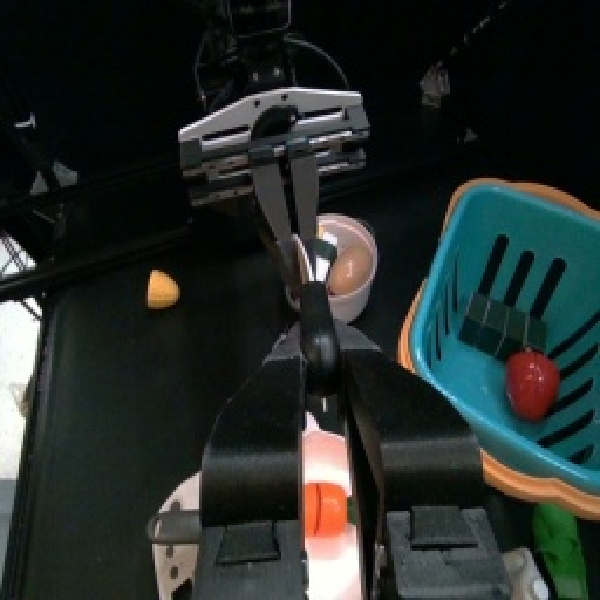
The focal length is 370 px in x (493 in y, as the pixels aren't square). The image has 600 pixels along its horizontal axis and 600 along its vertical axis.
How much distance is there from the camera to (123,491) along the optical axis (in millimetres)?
373

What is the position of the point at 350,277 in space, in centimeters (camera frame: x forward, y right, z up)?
(45.5, 5.9, 1.9)

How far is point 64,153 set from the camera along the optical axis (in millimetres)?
658

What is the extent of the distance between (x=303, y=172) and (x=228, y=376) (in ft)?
0.75

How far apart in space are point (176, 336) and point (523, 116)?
1.974 feet

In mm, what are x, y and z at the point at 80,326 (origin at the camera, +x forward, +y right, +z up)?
(488, -295, -29)

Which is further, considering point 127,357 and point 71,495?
point 127,357

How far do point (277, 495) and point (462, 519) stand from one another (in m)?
0.04

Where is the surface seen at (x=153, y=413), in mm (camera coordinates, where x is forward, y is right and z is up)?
(419, -170, -99)

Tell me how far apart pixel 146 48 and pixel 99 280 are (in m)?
0.30

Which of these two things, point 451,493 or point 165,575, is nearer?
point 451,493

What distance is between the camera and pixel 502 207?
41.5 cm

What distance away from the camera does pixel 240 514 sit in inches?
2.76

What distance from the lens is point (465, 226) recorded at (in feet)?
1.40

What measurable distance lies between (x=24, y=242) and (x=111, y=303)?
0.25 m

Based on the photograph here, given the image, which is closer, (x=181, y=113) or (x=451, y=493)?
(x=451, y=493)

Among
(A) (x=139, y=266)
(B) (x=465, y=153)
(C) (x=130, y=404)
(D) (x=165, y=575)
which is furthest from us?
(B) (x=465, y=153)

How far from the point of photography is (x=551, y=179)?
57.3 centimetres

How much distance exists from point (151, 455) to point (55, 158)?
0.50m

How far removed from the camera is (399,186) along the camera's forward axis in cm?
65.4

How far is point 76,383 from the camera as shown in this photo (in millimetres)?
441

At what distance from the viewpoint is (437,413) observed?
0.269 feet

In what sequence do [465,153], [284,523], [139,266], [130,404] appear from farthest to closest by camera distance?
[465,153] → [139,266] → [130,404] → [284,523]
